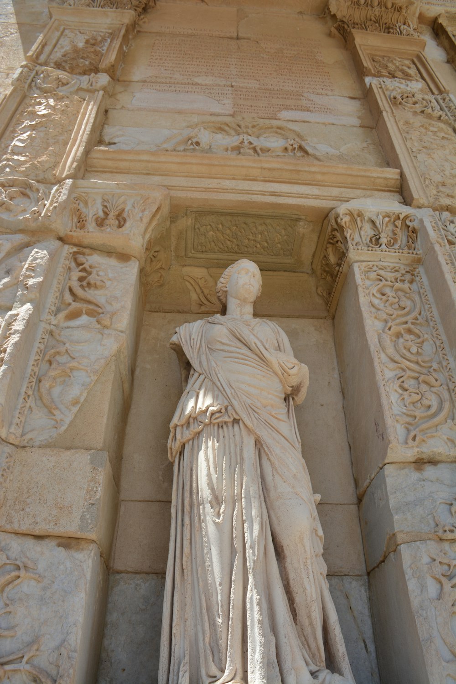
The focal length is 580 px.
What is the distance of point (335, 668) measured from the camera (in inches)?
110

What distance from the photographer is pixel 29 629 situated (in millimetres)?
2639

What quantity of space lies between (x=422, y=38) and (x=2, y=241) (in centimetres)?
536

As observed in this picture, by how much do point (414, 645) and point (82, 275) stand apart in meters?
2.99

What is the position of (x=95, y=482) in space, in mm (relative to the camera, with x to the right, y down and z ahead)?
(-707, 746, 3102)

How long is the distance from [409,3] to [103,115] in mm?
4023

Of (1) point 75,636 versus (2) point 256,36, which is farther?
(2) point 256,36

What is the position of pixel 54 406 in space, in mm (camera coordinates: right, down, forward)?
(-981, 366, 3305)

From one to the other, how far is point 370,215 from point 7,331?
2871mm

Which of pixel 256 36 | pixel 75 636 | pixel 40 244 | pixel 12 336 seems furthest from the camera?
pixel 256 36

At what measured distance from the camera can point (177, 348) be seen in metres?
4.05

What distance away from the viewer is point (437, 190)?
190 inches

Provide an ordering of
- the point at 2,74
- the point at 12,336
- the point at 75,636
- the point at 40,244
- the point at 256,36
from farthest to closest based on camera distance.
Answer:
the point at 256,36 > the point at 2,74 > the point at 40,244 > the point at 12,336 > the point at 75,636

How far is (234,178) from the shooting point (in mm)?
4879

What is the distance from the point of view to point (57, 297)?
12.5 feet

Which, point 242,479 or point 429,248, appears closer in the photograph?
point 242,479

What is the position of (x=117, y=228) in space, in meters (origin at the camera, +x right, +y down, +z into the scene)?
(-0.81, -0.84, 4.31)

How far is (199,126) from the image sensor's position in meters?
5.40

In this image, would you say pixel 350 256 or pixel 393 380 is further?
pixel 350 256

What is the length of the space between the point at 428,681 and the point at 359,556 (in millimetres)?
1019

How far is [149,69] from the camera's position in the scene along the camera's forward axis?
6148mm

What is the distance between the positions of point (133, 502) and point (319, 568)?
131cm

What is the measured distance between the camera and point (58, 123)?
4973 millimetres
